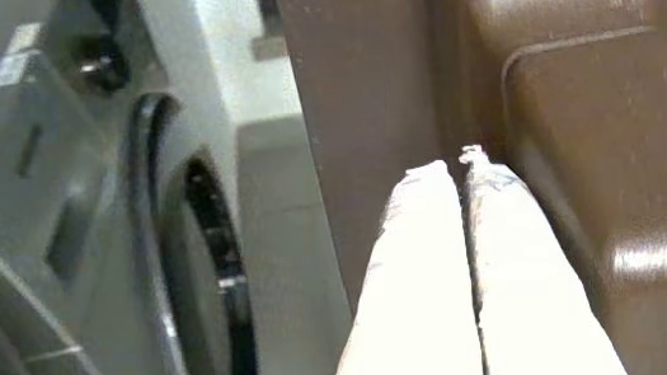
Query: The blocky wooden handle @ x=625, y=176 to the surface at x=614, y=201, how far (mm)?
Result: 9 mm
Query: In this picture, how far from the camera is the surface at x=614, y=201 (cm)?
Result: 26.1 cm
